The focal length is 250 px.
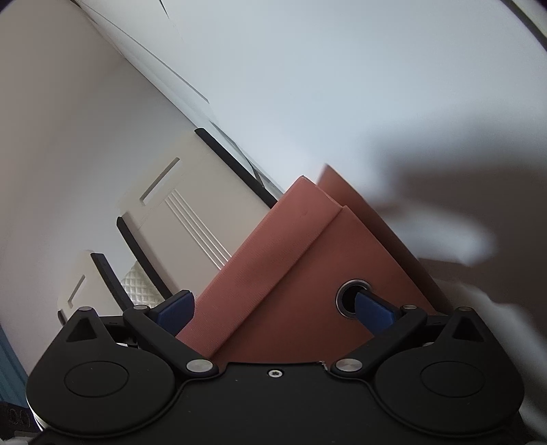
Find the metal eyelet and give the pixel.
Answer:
(352, 298)

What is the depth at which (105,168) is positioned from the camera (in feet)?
4.73

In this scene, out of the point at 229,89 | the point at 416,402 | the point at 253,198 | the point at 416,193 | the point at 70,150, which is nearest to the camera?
the point at 416,402

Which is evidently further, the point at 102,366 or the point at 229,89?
the point at 229,89

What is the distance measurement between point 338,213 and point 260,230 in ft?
0.16

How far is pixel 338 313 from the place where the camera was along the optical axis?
153 mm

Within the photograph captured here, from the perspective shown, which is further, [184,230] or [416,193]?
[184,230]

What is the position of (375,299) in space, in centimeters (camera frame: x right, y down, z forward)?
(4.7, 3.3, 11.2)

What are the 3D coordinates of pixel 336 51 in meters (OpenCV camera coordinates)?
(0.021, -0.063, 0.072)

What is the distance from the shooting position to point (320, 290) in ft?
0.51

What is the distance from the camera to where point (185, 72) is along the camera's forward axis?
1.022 feet

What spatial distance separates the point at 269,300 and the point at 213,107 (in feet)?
0.89

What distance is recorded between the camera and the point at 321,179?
202mm

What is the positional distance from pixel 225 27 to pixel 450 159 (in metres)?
0.13

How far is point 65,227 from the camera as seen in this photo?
4.738 feet

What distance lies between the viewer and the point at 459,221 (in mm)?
86

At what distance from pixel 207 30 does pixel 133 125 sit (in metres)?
1.72

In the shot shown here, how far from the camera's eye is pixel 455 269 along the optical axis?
115 millimetres
